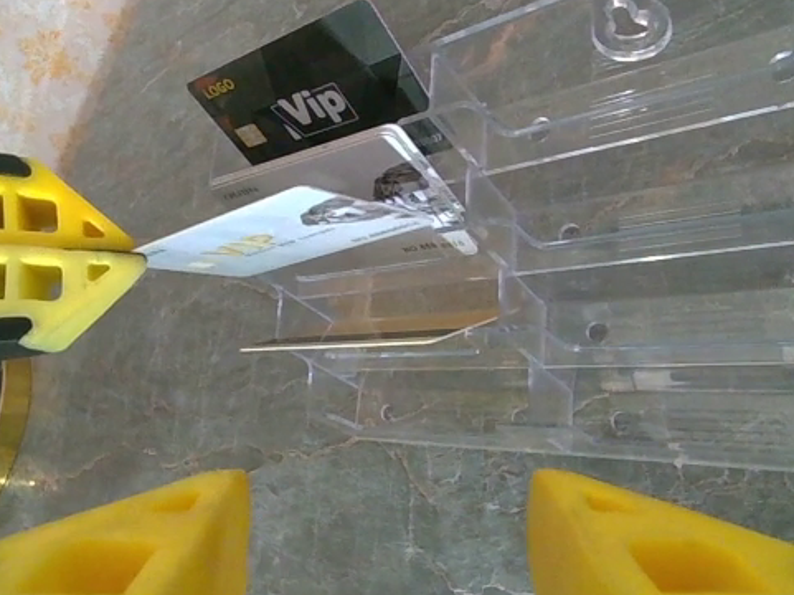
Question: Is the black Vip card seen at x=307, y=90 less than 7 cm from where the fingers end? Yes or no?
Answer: No

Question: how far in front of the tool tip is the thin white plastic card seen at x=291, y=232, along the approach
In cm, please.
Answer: Approximately 10.4 cm

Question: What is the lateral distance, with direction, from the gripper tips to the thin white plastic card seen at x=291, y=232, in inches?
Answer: Left 1.1 in

